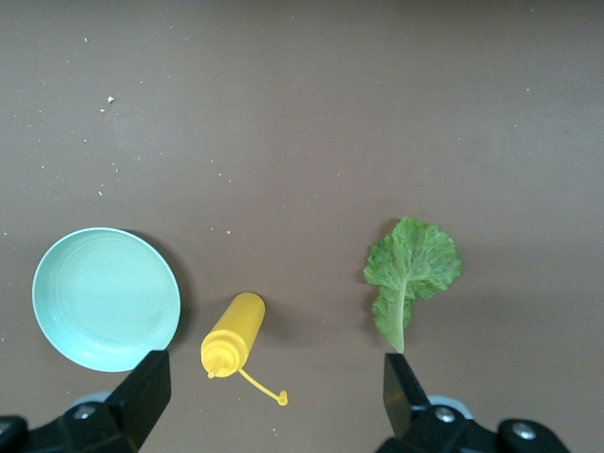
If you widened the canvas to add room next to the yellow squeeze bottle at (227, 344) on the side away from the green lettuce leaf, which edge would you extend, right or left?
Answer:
left
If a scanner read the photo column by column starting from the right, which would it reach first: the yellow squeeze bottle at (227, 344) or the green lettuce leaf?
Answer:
the green lettuce leaf
